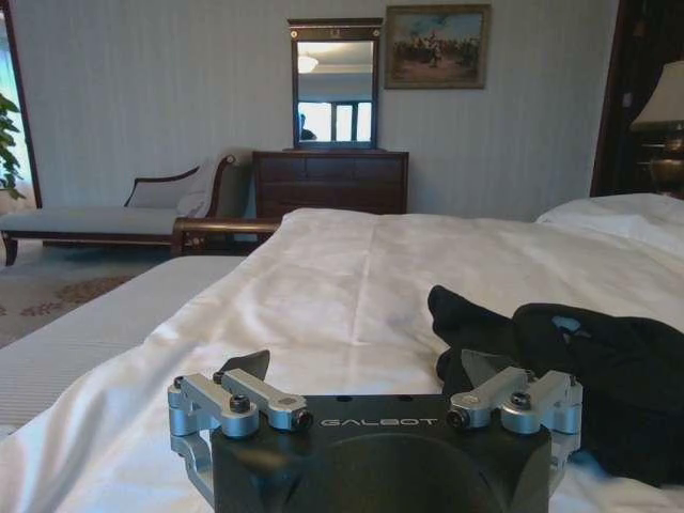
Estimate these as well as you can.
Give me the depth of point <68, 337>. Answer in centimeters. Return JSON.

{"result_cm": 95.1}

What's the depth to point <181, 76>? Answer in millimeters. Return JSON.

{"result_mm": 3491}

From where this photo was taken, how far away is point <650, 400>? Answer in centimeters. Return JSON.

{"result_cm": 33.4}

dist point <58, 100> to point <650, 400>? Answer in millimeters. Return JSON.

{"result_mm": 4513}

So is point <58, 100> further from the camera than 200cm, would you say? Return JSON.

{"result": true}

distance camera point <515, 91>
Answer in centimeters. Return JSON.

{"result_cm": 336.3}

